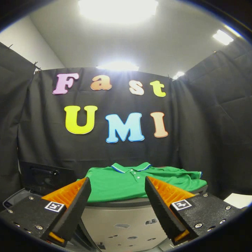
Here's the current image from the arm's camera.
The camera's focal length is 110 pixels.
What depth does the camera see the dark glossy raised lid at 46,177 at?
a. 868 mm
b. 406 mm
b. 406 mm
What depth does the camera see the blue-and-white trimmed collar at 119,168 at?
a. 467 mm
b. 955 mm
a. 467 mm
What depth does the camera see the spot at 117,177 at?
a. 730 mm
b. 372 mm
b. 372 mm
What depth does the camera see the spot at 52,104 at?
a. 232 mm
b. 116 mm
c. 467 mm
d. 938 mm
d. 938 mm
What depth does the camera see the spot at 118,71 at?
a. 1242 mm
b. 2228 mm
a. 1242 mm
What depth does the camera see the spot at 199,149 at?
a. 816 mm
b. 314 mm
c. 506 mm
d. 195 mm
a. 816 mm
